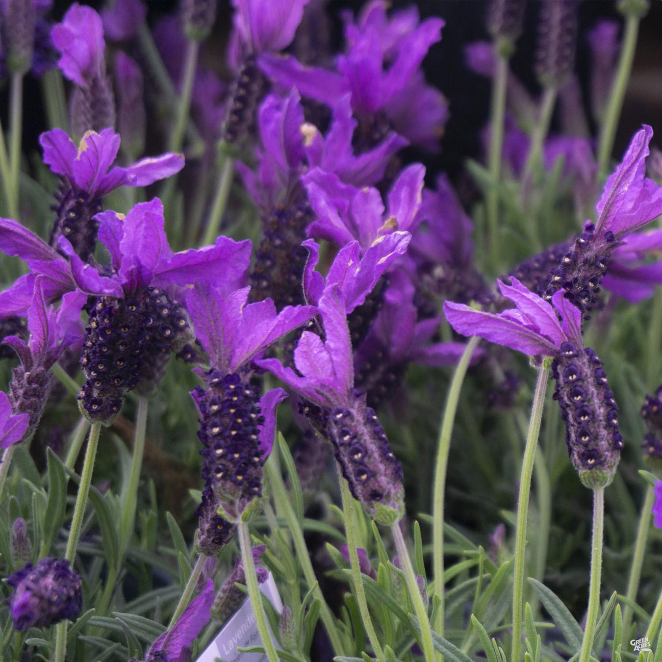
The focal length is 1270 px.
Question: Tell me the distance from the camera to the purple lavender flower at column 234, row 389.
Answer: 20 centimeters

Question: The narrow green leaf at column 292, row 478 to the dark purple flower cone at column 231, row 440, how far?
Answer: 5 centimeters

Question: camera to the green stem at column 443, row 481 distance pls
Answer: 26 centimeters

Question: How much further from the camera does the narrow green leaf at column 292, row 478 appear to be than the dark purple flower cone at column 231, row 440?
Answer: 5 centimeters

